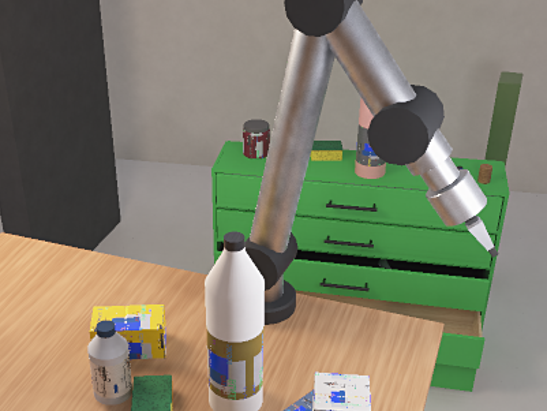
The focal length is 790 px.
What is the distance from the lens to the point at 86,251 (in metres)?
1.66

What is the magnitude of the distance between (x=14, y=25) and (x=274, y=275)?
1456mm

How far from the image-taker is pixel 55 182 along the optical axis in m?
2.77

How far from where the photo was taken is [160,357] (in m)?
1.36

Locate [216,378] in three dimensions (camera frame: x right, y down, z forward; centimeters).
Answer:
(-8.9, 26.9, 121.5)

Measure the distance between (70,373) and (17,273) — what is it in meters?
0.35

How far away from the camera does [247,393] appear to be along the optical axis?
1222mm

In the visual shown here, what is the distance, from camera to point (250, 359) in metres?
1.19

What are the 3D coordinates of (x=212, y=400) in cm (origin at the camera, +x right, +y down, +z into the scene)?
(-9.8, 31.2, 125.0)

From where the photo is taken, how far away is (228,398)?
1221mm

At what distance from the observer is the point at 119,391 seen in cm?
124.9

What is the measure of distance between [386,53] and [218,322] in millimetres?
461

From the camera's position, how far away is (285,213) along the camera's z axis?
1.36 metres
